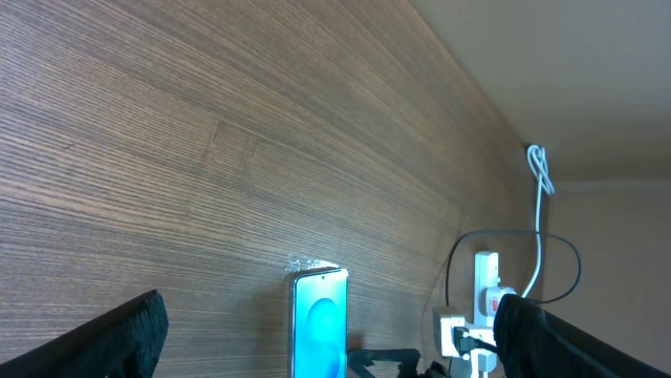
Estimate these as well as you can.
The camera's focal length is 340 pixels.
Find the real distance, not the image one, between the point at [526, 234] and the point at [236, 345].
Estimated: 75.3 centimeters.
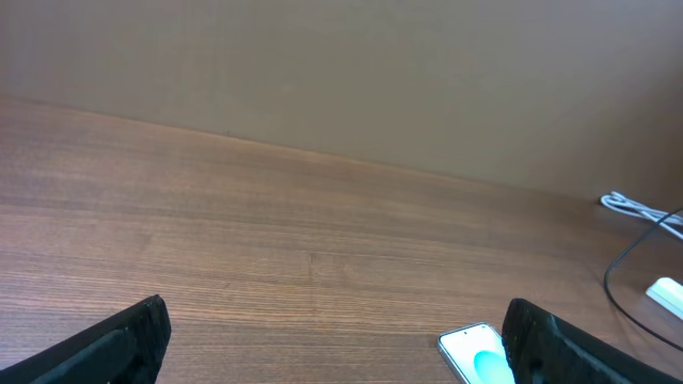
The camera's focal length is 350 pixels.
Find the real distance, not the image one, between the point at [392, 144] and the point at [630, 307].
Estimated: 42.8 centimeters.
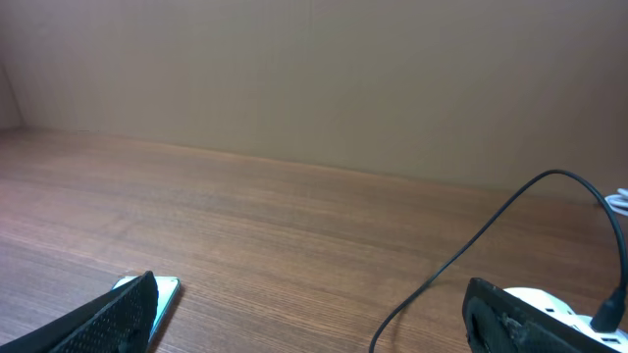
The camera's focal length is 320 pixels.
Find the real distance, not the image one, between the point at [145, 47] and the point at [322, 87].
Estimated: 38.8 centimeters.
